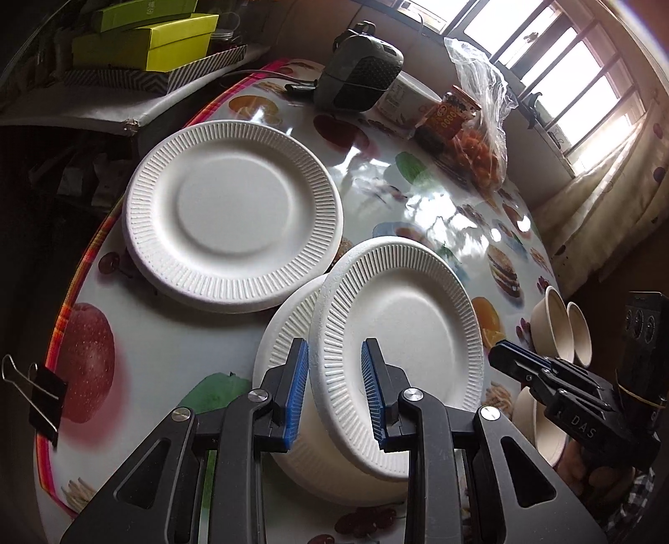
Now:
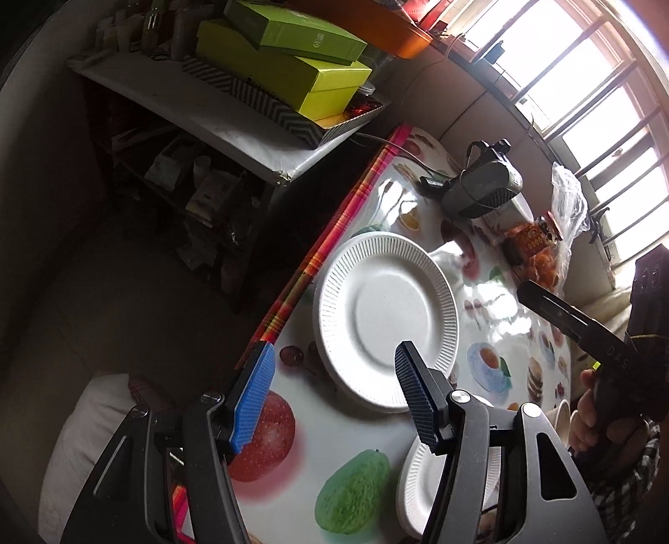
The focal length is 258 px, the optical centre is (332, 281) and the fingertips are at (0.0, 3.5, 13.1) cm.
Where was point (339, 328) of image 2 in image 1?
[155, 222]
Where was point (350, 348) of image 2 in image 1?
[171, 241]
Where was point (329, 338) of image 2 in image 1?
[140, 235]
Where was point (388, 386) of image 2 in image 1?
[230, 280]
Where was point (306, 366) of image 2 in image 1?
[121, 270]
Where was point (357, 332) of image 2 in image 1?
[180, 222]
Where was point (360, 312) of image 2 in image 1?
[184, 201]
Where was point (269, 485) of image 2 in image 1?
[103, 424]
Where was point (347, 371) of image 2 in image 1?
[168, 268]
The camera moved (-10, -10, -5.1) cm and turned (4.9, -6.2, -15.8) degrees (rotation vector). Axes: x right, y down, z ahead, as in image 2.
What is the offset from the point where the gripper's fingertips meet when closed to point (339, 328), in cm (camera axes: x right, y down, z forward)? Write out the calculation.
In image 1: (155, 222)
Lens distortion: too large to triangulate
Estimated depth ≈ 21.4 cm
Right of the camera = (x − centre x) × depth ÷ focal length = (339 − 332) × 21.4 ÷ 258 = 0.6 cm
Down from the camera = (y − centre y) × depth ÷ focal length = (328 − 281) × 21.4 ÷ 258 = 3.9 cm
From the fingertips = (right, down, depth) − fingertips = (0.6, 3.9, 21.4) − (0.0, 3.5, 13.1) = (0.6, 0.4, 8.3) cm
If I closed now, would that point be between the fingertips? no
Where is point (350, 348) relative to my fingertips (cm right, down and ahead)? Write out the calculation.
In image 1: (171, 241)
Lens distortion: too large to triangulate
Estimated depth ≈ 21.5 cm
Right of the camera ≈ 1.5 cm
Down from the camera ≈ 5.8 cm
From the fingertips = (right, down, depth) − fingertips = (1.5, 5.8, 21.5) − (0.0, 3.5, 13.1) = (1.5, 2.3, 8.4) cm
If I closed now, would that point be between the fingertips? no
